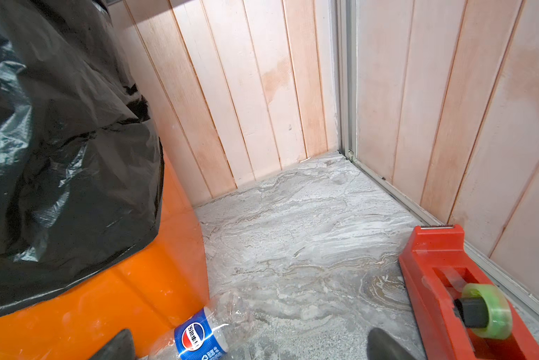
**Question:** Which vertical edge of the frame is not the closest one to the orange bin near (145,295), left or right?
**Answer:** right

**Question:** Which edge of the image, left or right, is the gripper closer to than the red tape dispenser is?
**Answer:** left

